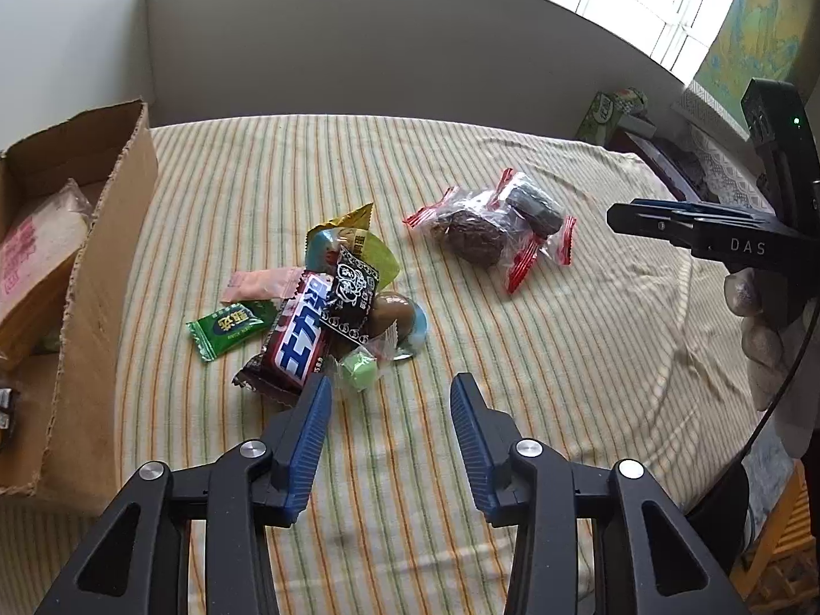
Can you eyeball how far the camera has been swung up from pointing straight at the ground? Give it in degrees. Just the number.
36
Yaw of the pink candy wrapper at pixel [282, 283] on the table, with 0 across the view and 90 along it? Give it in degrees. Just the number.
6
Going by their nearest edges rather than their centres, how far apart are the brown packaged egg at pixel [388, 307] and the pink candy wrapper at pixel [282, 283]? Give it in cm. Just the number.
3.7
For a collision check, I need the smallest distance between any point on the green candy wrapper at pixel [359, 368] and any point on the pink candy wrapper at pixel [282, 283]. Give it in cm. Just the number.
4.0
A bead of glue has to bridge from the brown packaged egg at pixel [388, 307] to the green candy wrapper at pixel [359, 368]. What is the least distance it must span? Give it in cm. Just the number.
1.3
